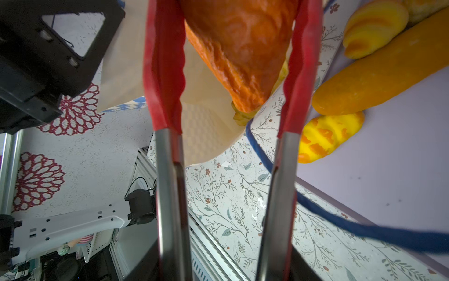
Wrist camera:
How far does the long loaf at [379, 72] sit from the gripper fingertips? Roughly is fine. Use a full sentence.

The long loaf at [379, 72] lies roughly 28 cm from the fingertips.

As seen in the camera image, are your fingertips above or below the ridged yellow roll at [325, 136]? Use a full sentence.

The fingertips appear below the ridged yellow roll at [325, 136] in the camera image.

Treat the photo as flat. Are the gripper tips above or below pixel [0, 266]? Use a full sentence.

In the photo, the gripper tips are above pixel [0, 266].

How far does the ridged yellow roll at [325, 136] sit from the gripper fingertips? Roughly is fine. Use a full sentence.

The ridged yellow roll at [325, 136] lies roughly 25 cm from the fingertips.

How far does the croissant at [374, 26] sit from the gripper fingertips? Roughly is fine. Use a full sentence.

The croissant at [374, 26] lies roughly 32 cm from the fingertips.

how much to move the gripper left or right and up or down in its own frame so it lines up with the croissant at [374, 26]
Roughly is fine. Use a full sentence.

To line the gripper up with the croissant at [374, 26] in its own frame, it should move 22 cm right and 12 cm up.

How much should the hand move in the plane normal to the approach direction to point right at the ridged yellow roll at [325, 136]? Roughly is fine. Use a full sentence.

In the tool frame, pointing the fingers straight at the ridged yellow roll at [325, 136] calls for a shift of 17 cm right and 3 cm down.

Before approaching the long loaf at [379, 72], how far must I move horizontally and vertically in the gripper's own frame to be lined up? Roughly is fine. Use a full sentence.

The in-plane displacement from the gripper axis to the long loaf at [379, 72] amounts to 22 cm right and 6 cm up.

